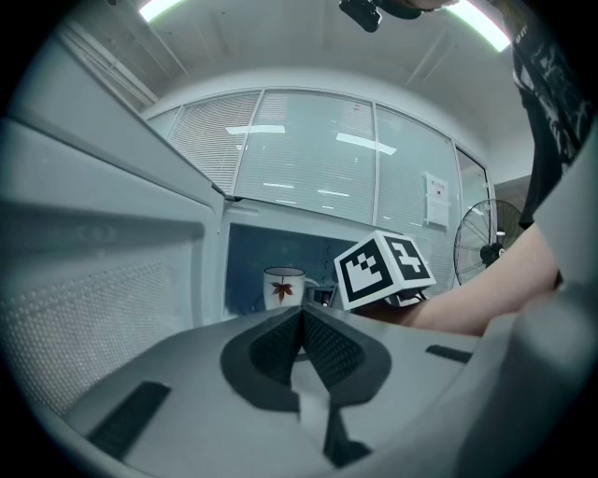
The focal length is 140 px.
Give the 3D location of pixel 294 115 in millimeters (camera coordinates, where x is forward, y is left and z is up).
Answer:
(996, 42, 1073)

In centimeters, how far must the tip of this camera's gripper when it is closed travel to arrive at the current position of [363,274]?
6.2

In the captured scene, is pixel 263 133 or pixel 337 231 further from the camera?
pixel 263 133

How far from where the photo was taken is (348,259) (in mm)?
154

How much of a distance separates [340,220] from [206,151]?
1.427 meters

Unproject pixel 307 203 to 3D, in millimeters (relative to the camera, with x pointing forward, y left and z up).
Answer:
(984, -59, 245)

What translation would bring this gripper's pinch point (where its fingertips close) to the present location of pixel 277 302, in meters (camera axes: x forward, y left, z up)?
(0.120, 0.045, -0.059)

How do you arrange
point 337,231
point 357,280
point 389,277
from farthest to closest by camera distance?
point 337,231
point 357,280
point 389,277

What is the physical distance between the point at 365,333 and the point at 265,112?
155.7 cm

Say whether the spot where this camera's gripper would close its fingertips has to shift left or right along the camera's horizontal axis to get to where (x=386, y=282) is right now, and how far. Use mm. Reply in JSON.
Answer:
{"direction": "right", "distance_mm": 67}

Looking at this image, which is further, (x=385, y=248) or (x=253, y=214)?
(x=253, y=214)

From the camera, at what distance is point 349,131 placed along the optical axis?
38.63 inches

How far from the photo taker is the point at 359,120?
98.1 centimetres

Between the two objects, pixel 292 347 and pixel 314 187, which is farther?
pixel 314 187

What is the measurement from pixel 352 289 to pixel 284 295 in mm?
133

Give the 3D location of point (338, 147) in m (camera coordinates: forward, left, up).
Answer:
(0.981, -0.309, 0.724)

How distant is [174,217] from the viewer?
6.8cm

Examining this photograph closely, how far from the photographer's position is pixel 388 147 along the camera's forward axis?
976mm

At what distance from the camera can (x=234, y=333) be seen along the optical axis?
0.208 feet

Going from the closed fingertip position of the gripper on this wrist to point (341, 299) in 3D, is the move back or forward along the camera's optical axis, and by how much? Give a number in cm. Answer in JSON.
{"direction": "forward", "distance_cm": 4.1}

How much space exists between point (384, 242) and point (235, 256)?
1.176ft

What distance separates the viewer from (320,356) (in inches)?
3.07

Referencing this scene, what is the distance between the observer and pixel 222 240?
157mm

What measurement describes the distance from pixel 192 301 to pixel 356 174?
3.800 ft

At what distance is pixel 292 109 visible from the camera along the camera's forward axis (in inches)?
39.29

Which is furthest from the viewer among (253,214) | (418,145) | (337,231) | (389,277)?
(418,145)

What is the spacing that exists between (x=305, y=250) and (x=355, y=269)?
0.331m
